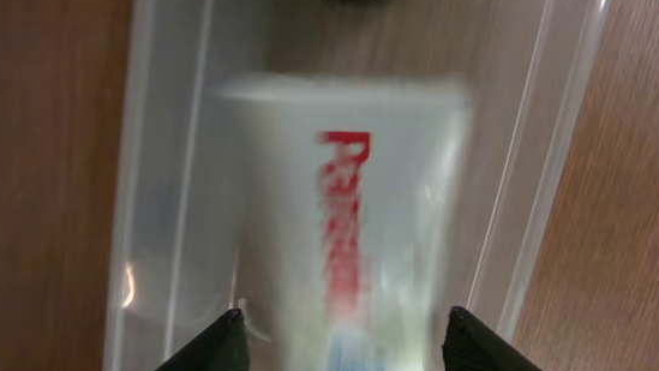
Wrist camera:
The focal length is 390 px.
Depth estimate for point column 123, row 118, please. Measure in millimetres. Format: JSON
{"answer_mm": 236}
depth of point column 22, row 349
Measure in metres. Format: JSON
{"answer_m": 0.270}
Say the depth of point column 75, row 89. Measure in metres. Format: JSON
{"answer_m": 0.238}
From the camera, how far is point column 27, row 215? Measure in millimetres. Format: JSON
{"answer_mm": 255}
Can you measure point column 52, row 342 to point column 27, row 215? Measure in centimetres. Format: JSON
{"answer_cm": 8.7}
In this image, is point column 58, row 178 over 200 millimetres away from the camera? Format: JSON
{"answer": true}
